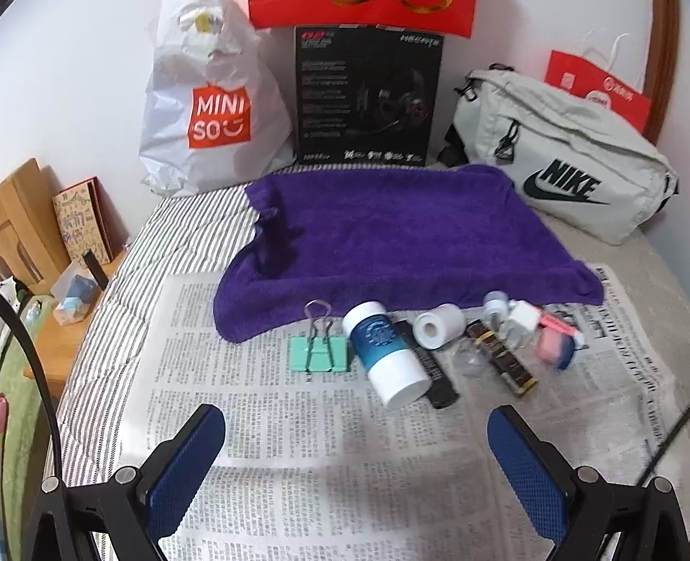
Input: Let me know whether the white-and-blue bottle at [385, 356] is farther from the camera than 100 millimetres.
Output: yes
Input: Let me know whether the brown-gold box at [500, 361] is farther from the camera than 470 millimetres.
Output: no
Input: Let me know whether the pink-and-blue case at [556, 344] is farther from the camera than 100 millimetres.
Output: yes
